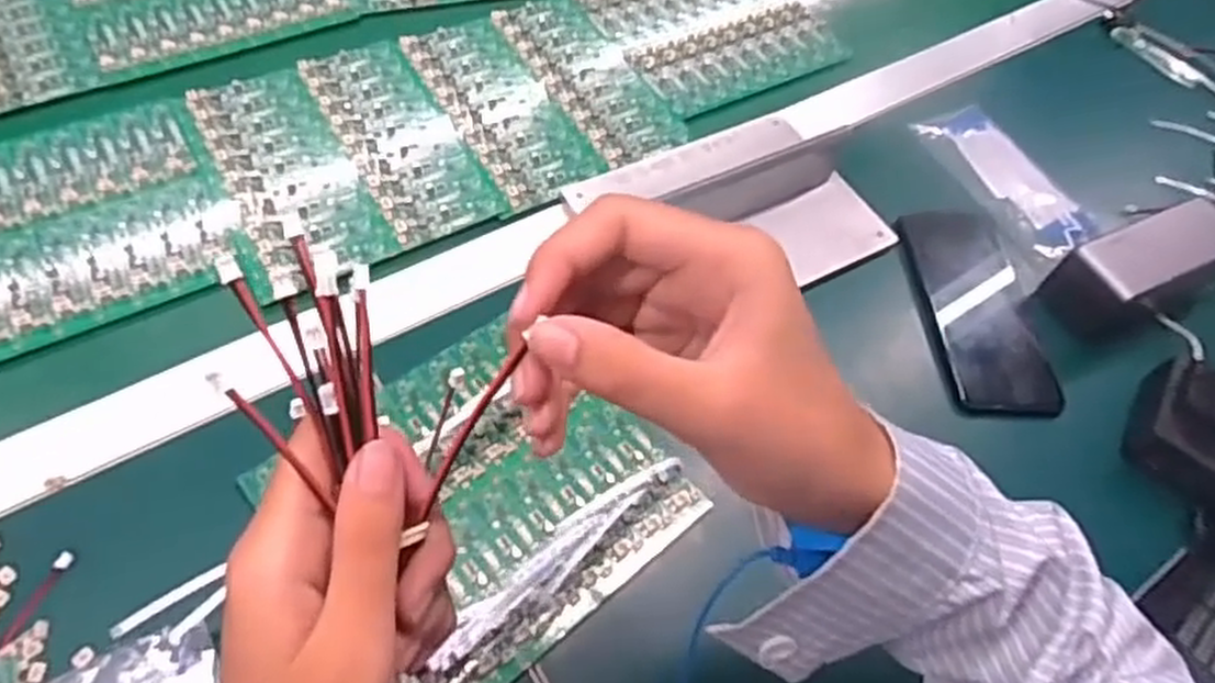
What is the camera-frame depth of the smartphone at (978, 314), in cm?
58.2
